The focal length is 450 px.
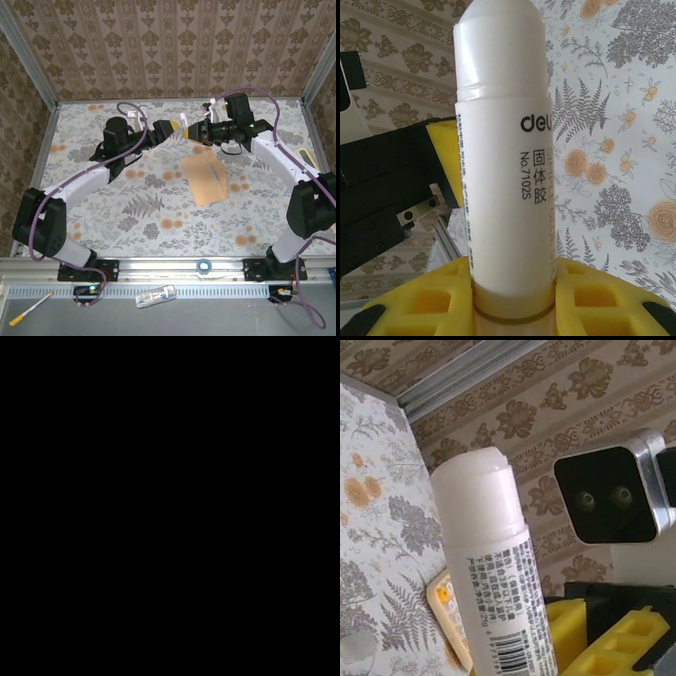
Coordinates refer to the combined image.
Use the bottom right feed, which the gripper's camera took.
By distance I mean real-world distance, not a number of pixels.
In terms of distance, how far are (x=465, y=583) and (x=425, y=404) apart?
0.736 meters

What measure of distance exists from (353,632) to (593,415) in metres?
0.494

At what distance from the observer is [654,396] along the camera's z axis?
0.702 meters

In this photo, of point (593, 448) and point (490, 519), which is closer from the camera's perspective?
point (490, 519)

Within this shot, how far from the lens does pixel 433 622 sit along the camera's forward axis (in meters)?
0.565

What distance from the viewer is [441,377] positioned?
0.791m

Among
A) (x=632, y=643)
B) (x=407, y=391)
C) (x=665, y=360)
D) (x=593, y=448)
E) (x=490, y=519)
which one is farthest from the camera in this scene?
(x=407, y=391)

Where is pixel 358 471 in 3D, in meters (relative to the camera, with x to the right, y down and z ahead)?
(-0.188, -0.046, 0.565)

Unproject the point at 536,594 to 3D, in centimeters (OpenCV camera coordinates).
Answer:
(0.8, 2.5, 12.9)

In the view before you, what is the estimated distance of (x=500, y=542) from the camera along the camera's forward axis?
12.1 centimetres

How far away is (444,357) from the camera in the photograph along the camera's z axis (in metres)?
0.756

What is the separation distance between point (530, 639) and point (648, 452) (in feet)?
0.289

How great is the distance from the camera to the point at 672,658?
13.1cm

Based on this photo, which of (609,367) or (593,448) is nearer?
(593,448)

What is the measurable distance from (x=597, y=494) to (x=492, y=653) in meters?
0.087

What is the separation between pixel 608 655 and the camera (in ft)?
0.451

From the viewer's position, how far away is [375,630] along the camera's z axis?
18.08 inches
